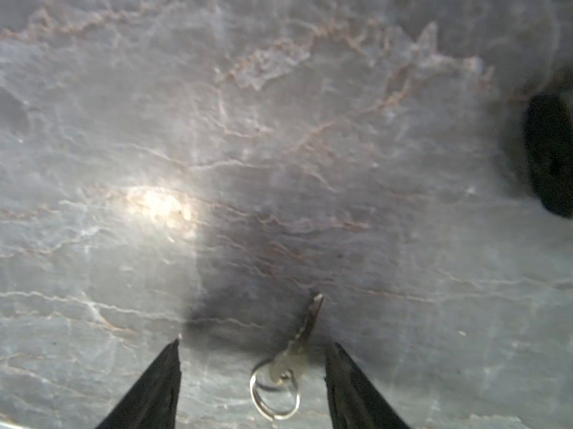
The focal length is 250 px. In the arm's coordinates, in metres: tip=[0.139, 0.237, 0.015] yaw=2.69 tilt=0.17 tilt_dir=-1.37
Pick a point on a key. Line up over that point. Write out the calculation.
Key: at (289, 363)
Spot straight below the gripper: (251, 344)
Offset right in the picture ≈ 0.016 m
Offset up in the picture ≈ -0.008 m
Picture right, in the arm's axes = (cos(yaw), sin(yaw)) = (cos(2.69), sin(2.69)) = (-0.900, 0.436)
Picture up, in the arm's axes = (-sin(yaw), cos(yaw)) = (-0.436, -0.900)
Move = offset right · picture right + offset up · picture up = 0.016 · (-0.900, 0.436) + (-0.008) · (-0.436, -0.900) = (-0.011, 0.014) m
Target = tip + move = (0.139, 0.237) + (-0.011, 0.014) = (0.128, 0.251) m
Distance to move = √((-0.011)² + 0.014²) = 0.018 m
Lined up before moving (within 0.02 m)? 0.018 < 0.02, so yes
